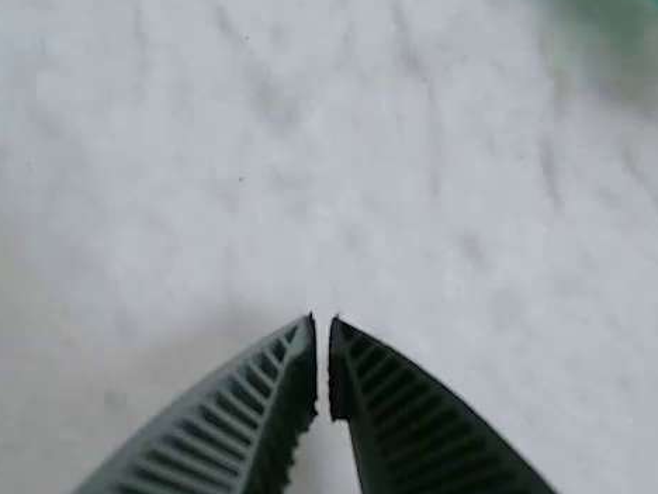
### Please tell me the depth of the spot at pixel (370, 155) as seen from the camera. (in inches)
6.6 inches.

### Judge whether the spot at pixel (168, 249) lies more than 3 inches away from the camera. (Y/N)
Y.

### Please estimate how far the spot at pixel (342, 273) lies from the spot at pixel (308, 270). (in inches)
0.4 inches.

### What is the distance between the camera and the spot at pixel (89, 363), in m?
0.178 metres.

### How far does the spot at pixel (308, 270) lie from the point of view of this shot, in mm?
169 millimetres.

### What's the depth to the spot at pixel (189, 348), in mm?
173 millimetres.

